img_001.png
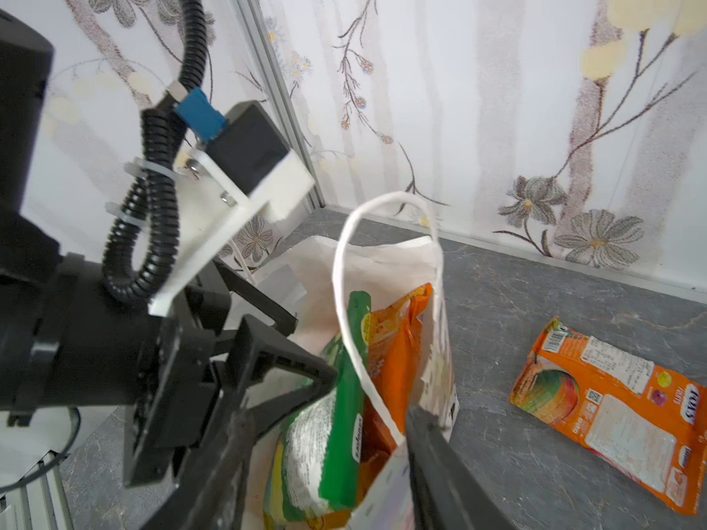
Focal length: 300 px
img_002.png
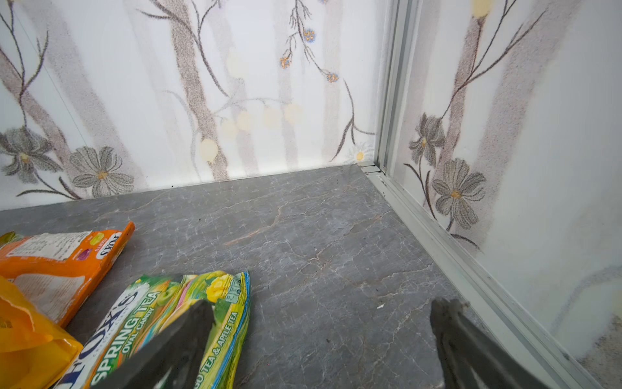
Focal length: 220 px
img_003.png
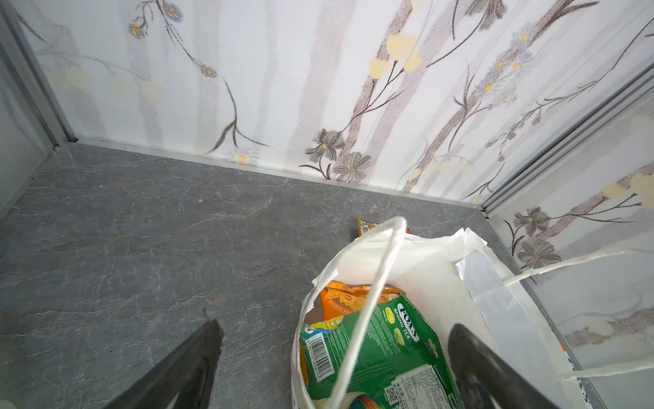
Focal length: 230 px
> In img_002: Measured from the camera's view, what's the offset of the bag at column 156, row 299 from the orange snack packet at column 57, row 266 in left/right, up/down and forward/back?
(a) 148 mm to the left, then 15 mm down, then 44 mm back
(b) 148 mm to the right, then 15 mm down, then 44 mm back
b
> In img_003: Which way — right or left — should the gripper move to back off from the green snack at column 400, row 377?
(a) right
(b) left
b
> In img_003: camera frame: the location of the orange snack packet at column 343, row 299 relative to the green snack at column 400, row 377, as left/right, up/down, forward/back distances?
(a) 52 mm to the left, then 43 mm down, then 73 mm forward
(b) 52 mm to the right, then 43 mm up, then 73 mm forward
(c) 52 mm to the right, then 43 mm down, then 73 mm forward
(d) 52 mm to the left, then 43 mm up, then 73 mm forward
d
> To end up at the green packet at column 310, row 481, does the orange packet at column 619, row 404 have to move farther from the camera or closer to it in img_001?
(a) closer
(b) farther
a
